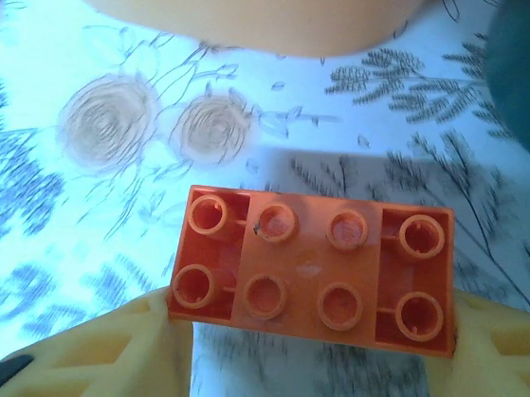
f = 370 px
- the orange lego seen at (326, 269) - width: 3.0 centimetres
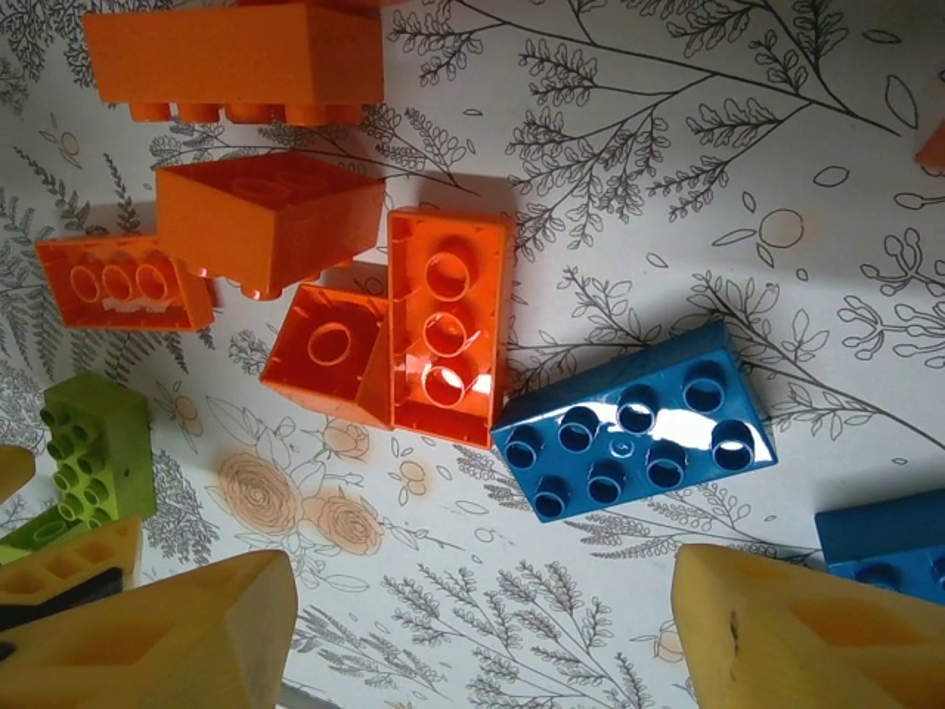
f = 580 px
- the larger blue brick seen at (660, 420) - width: 3.4 centimetres
